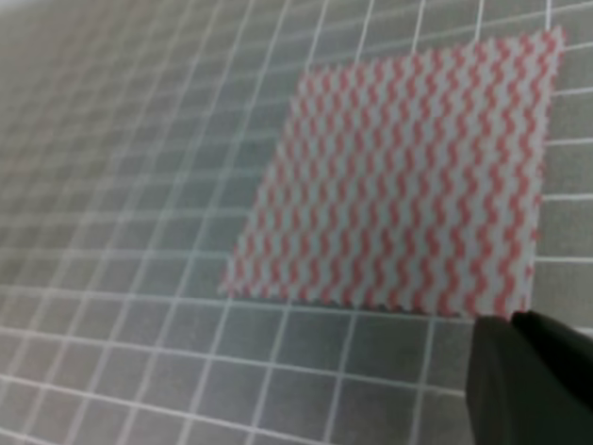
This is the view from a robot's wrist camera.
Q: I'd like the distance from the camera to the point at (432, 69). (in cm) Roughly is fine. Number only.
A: 43
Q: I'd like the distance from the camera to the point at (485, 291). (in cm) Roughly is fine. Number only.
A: 32
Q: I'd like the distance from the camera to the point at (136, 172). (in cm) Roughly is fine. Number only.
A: 53
